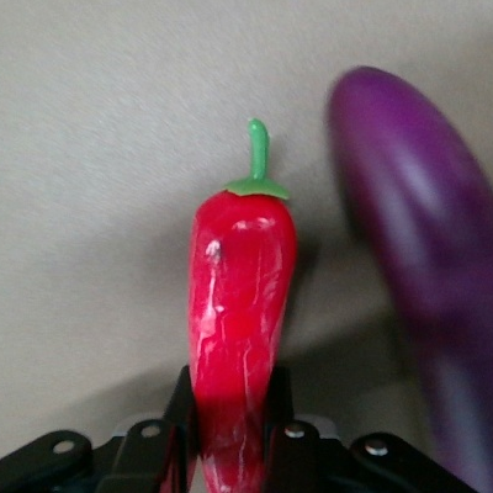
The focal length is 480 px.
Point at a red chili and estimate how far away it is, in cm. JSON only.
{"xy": [242, 253], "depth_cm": 11.7}
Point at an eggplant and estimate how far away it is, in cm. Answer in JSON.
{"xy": [425, 206], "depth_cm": 12.0}
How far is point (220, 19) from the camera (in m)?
0.16
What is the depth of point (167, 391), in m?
0.16
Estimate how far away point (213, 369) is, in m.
0.12
